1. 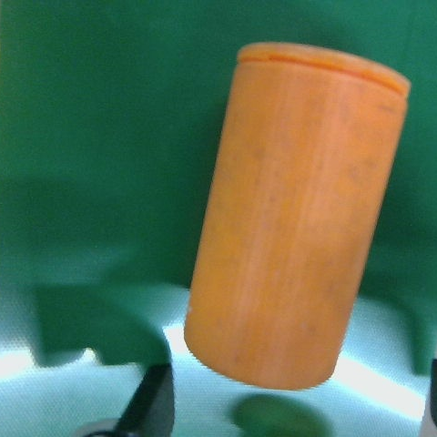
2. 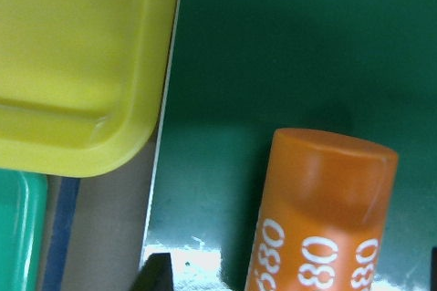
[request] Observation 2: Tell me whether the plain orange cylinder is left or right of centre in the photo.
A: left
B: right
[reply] B
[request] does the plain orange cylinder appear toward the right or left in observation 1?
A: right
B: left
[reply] A
